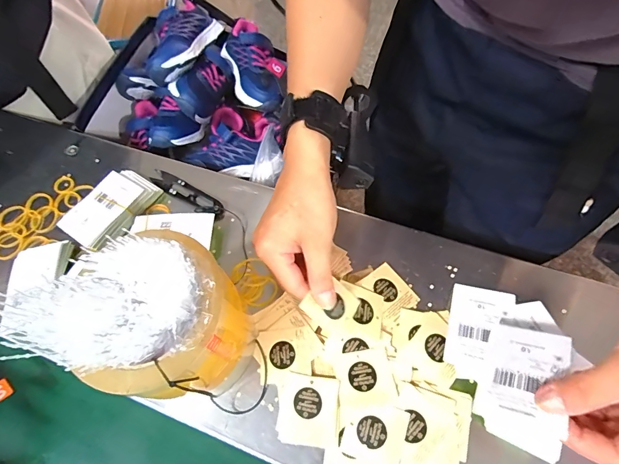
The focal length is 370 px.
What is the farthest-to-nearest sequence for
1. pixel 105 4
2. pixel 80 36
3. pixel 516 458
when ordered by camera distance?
pixel 105 4 > pixel 80 36 > pixel 516 458

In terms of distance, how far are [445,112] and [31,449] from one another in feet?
1.779

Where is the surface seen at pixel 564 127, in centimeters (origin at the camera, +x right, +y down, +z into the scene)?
(24.1, -9.8, 35.9)

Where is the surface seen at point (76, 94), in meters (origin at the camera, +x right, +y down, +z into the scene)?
(-0.353, -0.209, 0.552)

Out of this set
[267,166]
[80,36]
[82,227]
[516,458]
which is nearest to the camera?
[516,458]

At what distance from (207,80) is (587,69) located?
17.23 inches

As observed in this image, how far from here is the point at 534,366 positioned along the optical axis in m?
0.251

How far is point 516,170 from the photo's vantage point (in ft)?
1.365

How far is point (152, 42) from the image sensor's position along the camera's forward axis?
0.615 meters

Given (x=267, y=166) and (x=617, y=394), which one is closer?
(x=617, y=394)

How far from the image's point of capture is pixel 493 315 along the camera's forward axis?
0.322m

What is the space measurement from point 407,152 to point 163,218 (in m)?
0.333

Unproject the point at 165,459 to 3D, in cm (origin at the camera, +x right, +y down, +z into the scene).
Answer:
(-12.2, 19.3, 31.0)

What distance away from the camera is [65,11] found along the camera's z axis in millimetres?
501

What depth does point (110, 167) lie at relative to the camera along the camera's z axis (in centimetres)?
45.2

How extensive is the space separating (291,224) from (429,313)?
0.499 feet

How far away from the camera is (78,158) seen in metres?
0.448

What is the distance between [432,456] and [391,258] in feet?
0.549

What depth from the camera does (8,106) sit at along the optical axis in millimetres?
514

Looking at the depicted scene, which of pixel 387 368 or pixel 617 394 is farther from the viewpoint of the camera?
pixel 387 368

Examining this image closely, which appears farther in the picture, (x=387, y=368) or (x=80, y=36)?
(x=80, y=36)

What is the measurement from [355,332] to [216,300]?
0.456ft

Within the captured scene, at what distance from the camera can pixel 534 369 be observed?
24.9cm
